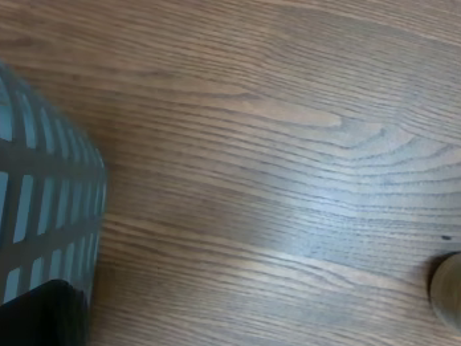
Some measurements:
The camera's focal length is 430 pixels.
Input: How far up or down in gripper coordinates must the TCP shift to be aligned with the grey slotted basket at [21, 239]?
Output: down: 0.034 metres
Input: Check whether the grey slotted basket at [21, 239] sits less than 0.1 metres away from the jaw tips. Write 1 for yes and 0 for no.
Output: 0
